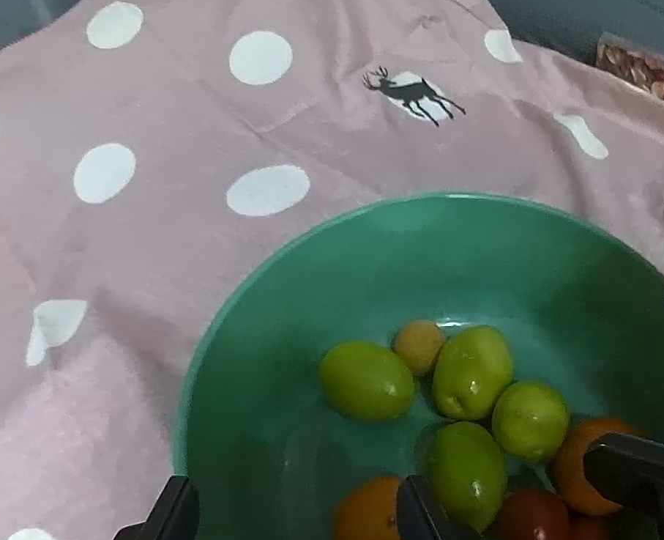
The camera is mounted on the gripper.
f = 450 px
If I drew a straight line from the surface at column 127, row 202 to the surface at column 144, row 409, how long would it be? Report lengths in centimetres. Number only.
25
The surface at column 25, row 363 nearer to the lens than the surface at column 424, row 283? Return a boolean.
false
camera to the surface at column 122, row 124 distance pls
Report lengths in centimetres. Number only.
43
